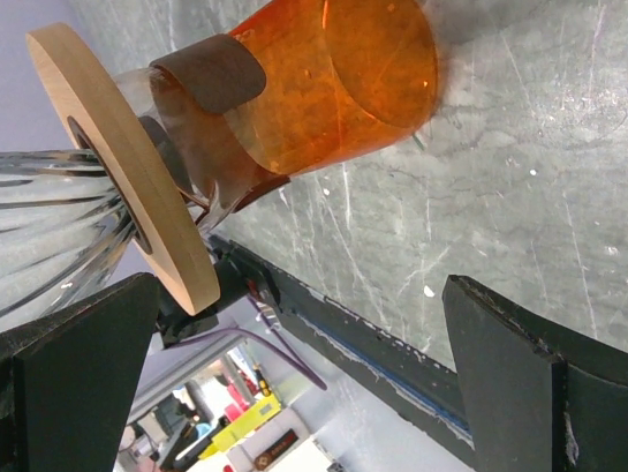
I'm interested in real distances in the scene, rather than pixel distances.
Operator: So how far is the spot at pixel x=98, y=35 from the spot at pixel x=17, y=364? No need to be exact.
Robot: Approximately 75cm.
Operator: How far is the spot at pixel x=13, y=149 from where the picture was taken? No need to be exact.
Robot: Around 79cm.
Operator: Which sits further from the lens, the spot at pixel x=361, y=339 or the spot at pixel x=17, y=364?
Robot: The spot at pixel x=361, y=339, it's more distant.
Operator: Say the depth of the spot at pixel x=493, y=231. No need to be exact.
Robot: 25cm, roughly.
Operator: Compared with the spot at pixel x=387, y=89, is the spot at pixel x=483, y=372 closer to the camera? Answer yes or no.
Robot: yes
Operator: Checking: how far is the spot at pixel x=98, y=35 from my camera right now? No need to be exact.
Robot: About 72cm from the camera.
